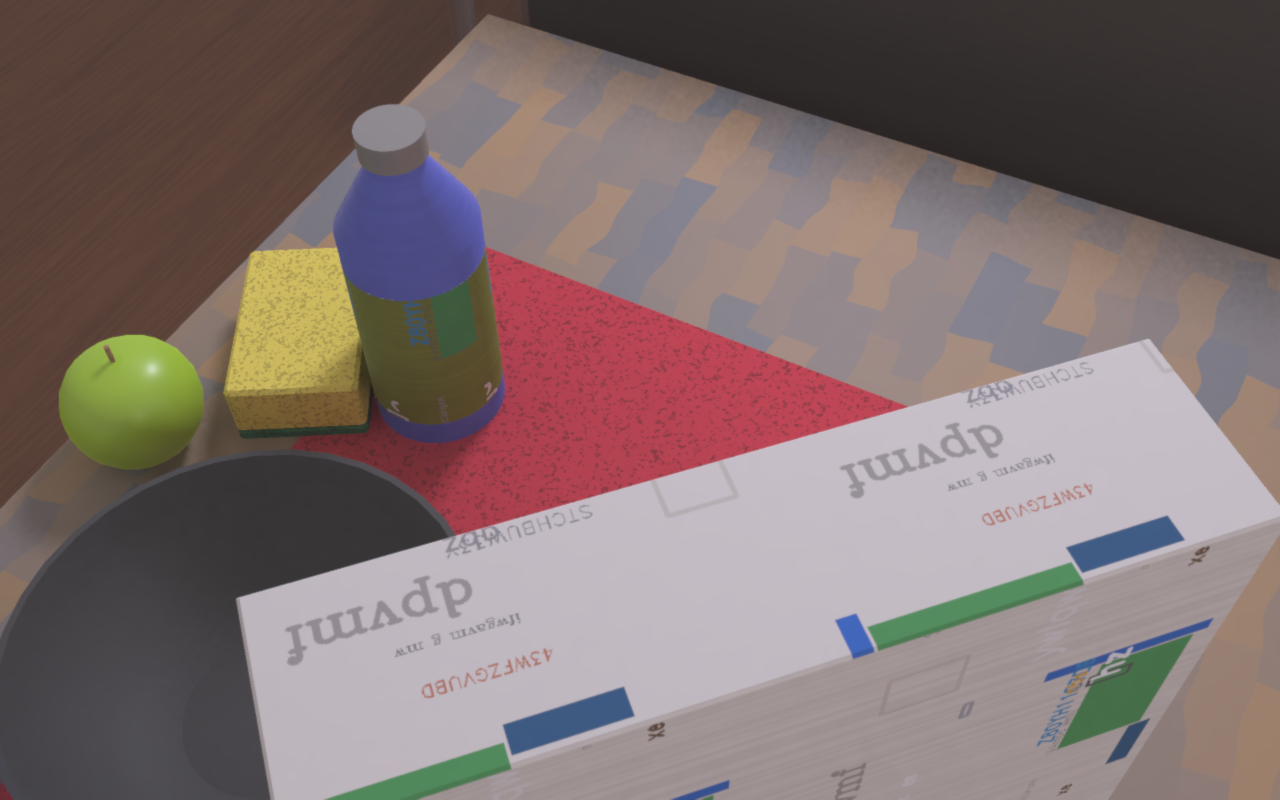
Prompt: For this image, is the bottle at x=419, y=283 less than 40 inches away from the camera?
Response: Yes

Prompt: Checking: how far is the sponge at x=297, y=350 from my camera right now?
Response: Its depth is about 25.8 inches.

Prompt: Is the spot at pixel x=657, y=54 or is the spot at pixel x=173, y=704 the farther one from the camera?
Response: Farther: the spot at pixel x=657, y=54

